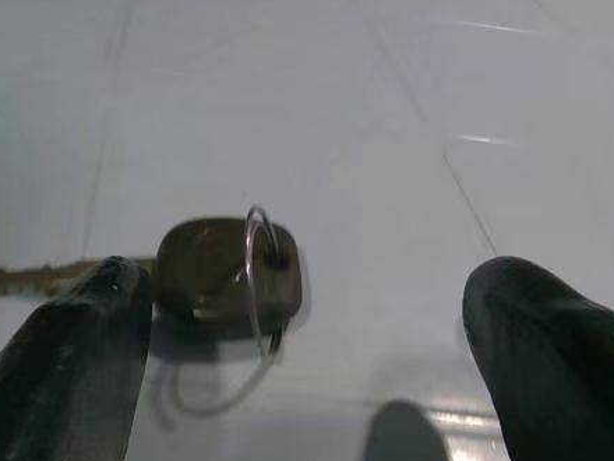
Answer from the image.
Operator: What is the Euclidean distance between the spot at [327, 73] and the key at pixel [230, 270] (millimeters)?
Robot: 133 millimetres
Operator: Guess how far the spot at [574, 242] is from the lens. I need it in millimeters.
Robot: 170 millimetres
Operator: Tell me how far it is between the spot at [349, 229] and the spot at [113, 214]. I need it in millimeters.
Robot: 65 millimetres
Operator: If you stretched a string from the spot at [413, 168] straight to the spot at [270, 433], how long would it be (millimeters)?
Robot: 107 millimetres
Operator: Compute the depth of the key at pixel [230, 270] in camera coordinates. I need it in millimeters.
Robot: 122 millimetres
